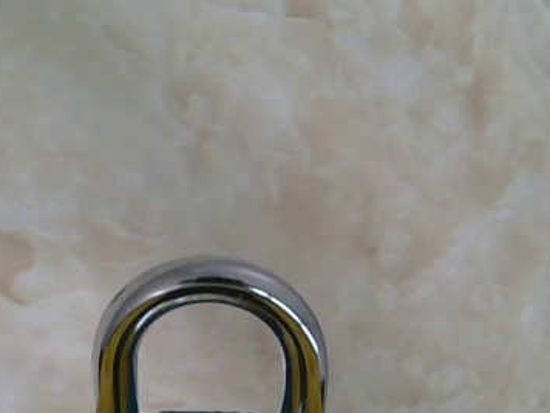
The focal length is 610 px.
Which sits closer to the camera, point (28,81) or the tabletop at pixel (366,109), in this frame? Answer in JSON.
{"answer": "point (28,81)"}
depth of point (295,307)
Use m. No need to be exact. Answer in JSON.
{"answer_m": 0.08}
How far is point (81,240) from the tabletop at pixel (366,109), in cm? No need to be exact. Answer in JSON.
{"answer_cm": 18}
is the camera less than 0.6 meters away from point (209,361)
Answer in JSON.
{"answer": true}
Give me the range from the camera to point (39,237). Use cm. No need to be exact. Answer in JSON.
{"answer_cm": 24}
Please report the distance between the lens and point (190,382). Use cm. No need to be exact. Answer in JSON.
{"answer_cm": 29}
